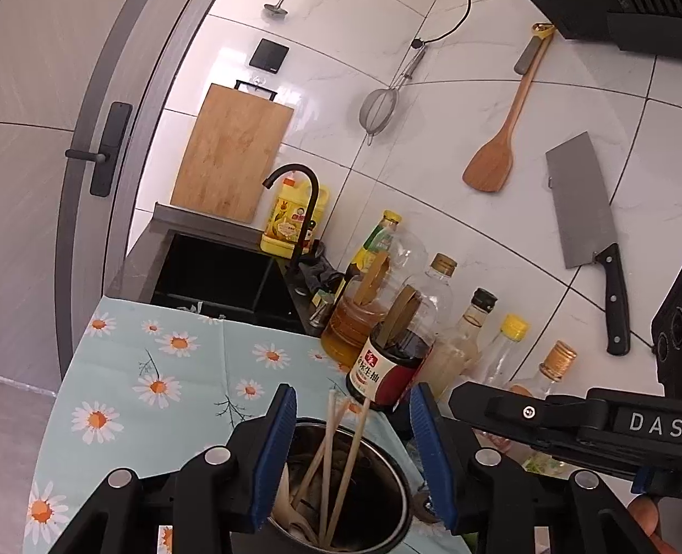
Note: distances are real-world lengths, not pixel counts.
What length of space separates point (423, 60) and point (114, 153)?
2.965 ft

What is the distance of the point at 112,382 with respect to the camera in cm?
33.3

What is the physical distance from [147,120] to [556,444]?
105.1cm

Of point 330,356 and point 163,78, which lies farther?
point 163,78

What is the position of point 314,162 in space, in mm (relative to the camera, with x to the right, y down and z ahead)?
(-83, -347, 984)

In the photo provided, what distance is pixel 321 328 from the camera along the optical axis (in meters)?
0.682

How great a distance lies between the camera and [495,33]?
0.556m

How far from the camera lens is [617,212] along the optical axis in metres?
0.304

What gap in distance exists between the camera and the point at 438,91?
701 millimetres

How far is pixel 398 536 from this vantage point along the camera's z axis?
0.473 feet

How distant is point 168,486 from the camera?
2.62 inches

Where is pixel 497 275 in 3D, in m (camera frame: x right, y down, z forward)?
(0.228, -0.006, 0.463)

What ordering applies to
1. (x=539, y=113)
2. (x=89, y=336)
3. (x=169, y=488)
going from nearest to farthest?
1. (x=169, y=488)
2. (x=89, y=336)
3. (x=539, y=113)

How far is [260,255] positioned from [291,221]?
0.432 ft

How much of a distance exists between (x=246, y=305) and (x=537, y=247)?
0.826 meters

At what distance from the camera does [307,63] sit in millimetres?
836

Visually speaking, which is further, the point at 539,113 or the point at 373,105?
the point at 373,105

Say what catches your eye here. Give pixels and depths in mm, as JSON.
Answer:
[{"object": "steel holder", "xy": [355, 496], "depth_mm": 200}]
